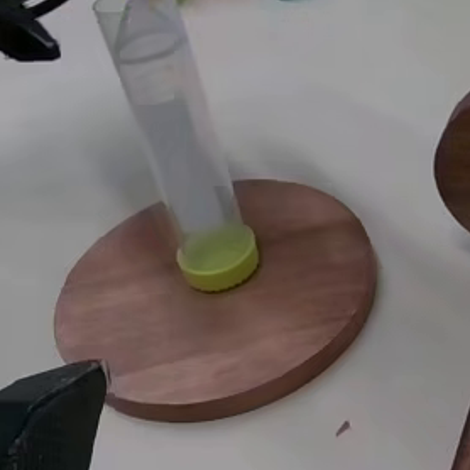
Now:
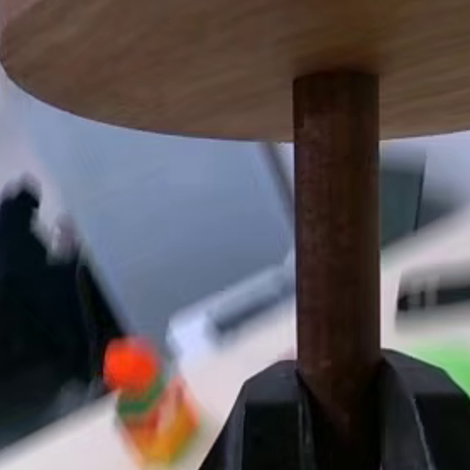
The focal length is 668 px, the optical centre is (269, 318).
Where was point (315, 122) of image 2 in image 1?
moved
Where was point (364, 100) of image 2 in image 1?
moved
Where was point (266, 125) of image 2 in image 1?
out of view
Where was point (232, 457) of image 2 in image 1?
on the gripper
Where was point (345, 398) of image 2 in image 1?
moved
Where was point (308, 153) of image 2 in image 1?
moved
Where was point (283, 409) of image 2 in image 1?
on the gripper
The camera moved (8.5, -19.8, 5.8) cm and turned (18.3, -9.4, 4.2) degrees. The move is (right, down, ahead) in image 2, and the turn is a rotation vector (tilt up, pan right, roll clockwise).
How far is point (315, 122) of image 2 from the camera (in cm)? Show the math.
Same point in image 1: it moved, so can't triangulate
Depth by eye ≈ 9.4 cm
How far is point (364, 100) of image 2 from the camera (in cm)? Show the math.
Same point in image 1: it moved, so can't triangulate
Depth by eye ≈ 9.5 cm
